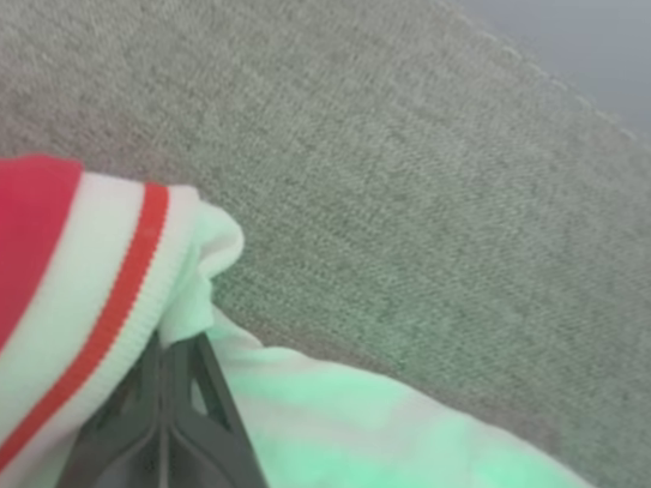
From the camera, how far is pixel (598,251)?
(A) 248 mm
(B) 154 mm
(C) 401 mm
B
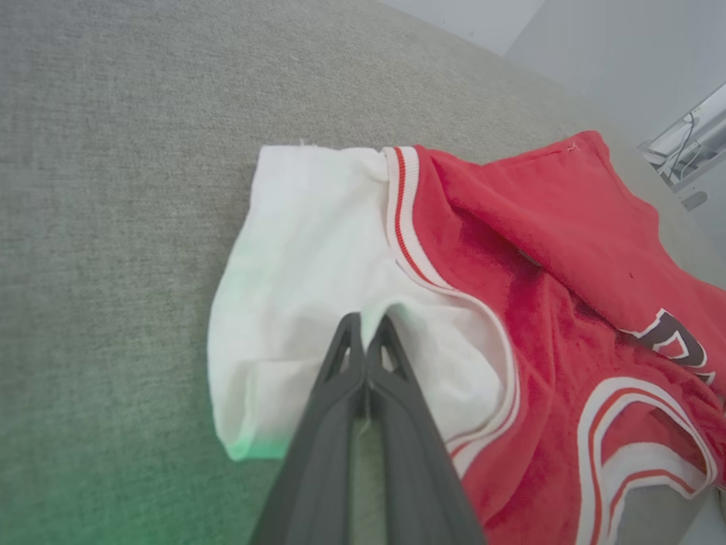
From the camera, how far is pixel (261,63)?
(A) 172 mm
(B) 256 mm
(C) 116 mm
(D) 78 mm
A
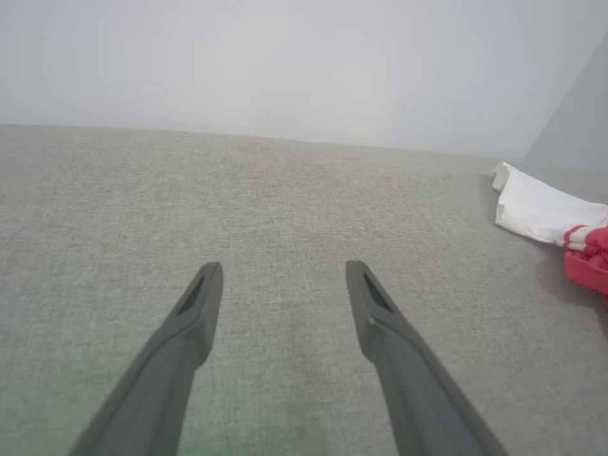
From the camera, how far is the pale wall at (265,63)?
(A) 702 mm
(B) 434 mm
B
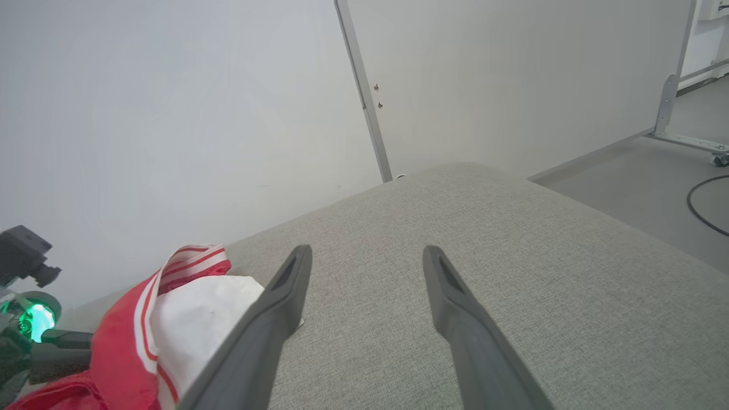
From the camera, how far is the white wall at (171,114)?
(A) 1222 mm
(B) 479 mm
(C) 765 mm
B
